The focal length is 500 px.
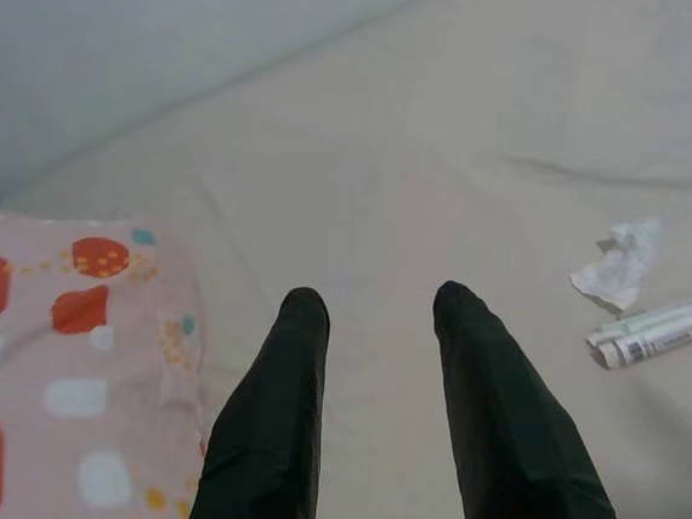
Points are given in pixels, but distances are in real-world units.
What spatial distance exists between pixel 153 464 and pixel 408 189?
39.2 cm

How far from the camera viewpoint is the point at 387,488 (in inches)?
15.66

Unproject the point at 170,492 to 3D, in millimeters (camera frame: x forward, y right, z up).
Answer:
(368, -130, -173)

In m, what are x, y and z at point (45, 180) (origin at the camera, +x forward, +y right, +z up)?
(0.836, -0.516, 0.136)

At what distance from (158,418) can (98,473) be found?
6.9 centimetres

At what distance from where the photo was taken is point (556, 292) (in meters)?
0.458

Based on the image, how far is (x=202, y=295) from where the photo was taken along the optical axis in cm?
57.2

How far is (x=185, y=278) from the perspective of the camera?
22.24 inches

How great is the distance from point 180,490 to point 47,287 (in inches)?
8.52

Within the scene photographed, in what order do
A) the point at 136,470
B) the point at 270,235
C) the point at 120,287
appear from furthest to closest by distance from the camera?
the point at 270,235
the point at 120,287
the point at 136,470

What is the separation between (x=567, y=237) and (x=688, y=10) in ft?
1.494

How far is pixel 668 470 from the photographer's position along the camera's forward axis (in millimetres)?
356

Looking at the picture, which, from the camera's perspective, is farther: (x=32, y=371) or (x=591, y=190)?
(x=591, y=190)

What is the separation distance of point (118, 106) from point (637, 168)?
2.554ft

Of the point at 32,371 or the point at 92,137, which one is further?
the point at 92,137

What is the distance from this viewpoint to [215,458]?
0.212ft

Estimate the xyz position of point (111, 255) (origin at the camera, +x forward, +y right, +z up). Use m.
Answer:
(0.507, -0.243, 0.004)

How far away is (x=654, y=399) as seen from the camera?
0.385 m

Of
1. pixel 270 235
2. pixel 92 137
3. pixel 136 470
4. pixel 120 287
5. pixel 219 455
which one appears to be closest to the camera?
pixel 219 455

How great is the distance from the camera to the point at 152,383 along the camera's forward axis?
428 millimetres

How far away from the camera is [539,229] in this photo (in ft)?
1.667

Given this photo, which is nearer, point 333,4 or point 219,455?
point 219,455

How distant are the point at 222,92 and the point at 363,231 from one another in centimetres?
45.0
